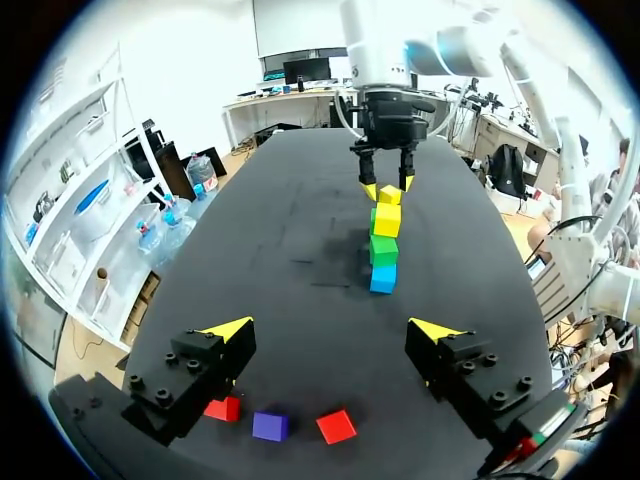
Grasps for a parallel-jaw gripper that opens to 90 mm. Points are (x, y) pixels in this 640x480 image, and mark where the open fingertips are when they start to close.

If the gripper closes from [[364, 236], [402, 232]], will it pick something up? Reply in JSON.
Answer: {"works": true}

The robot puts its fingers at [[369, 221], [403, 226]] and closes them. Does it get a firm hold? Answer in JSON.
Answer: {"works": true}

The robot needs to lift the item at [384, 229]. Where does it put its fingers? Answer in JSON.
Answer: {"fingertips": [[363, 230], [404, 234]]}

